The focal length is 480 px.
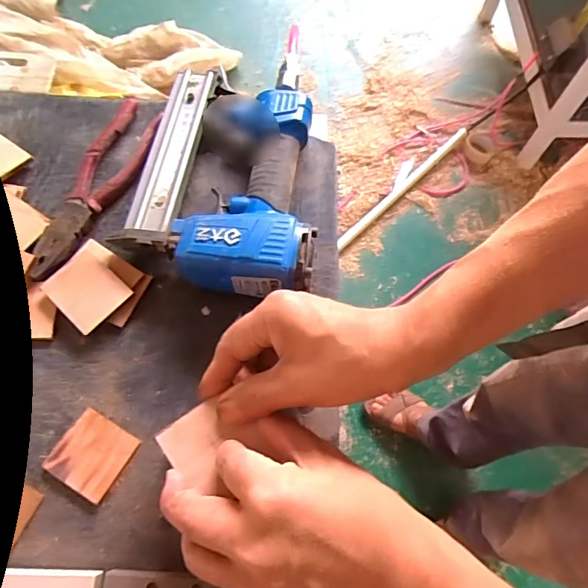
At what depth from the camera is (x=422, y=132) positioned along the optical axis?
60.38 inches

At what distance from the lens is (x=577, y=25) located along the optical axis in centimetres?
120.7

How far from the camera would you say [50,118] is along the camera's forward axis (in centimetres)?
47.3

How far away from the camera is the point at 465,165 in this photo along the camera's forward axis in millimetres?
1488

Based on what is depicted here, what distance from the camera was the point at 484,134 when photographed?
1.52m

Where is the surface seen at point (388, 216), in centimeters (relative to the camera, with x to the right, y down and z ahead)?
(27.9, -22.9, 140.1)

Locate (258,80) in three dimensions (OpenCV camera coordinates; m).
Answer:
(-0.119, -0.721, 1.606)

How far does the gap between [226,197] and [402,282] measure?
3.293ft

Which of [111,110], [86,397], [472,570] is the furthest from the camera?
[111,110]

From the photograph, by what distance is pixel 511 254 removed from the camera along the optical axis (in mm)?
264

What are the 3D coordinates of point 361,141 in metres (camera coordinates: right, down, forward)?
(0.213, -0.481, 1.506)

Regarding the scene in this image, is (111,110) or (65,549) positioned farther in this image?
(111,110)

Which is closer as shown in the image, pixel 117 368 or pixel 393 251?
pixel 117 368

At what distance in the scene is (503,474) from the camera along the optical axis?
116.7cm

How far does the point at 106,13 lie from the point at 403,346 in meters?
1.86

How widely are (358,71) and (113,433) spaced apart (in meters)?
1.57

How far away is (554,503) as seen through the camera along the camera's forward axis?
64.4cm

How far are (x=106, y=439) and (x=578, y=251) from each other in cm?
34.0

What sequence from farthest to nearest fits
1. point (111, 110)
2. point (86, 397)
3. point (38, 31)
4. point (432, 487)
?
1. point (38, 31)
2. point (432, 487)
3. point (111, 110)
4. point (86, 397)

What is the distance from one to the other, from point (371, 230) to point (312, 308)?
3.725 feet

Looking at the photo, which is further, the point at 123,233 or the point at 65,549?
the point at 123,233

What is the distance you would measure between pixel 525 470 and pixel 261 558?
44.37 inches

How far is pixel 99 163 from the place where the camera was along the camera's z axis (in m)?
0.45
